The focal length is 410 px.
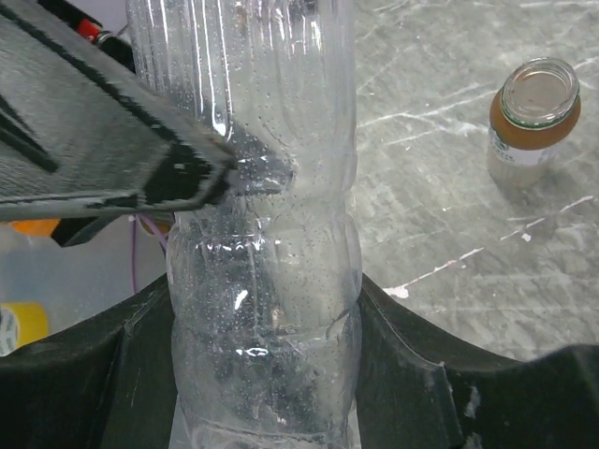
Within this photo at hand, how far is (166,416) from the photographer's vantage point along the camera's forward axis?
0.108 m

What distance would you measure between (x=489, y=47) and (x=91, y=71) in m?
0.435

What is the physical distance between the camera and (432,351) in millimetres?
73

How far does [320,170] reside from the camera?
107mm

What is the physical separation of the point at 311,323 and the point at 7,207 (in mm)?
76

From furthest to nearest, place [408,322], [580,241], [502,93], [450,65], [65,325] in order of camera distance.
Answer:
[65,325] > [450,65] > [580,241] > [502,93] > [408,322]

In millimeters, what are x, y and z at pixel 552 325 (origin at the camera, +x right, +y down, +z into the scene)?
(223, 89, 364)

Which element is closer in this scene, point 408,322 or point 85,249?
point 408,322

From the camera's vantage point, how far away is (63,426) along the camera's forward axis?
0.196 ft

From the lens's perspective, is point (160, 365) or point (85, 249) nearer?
point (160, 365)

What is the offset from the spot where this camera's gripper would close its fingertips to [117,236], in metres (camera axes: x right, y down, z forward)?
(-0.254, -0.001, 0.431)

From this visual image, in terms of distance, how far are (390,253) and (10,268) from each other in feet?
2.103

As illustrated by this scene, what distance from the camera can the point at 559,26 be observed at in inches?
15.32

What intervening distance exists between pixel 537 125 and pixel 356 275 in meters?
0.195

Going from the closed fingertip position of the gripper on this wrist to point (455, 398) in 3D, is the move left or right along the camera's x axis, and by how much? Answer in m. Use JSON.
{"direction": "right", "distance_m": 0.030}

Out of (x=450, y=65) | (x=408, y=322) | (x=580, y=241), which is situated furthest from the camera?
(x=450, y=65)

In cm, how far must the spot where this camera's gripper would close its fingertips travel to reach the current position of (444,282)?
29.9

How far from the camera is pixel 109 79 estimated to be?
0.076 meters

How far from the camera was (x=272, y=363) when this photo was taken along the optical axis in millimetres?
109

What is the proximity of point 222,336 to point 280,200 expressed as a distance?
40 mm

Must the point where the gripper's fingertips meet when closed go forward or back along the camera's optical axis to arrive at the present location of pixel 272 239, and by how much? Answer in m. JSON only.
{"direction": "back", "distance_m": 0.044}

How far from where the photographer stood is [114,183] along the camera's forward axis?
0.080 metres

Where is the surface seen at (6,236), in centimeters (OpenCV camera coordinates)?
(-51.5, 2.1, 68.8)

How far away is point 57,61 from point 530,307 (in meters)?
0.405

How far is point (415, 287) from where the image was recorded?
414mm

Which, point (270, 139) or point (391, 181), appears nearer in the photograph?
point (270, 139)

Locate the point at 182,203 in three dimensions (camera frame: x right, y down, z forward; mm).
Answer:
(-23, -4, 80)
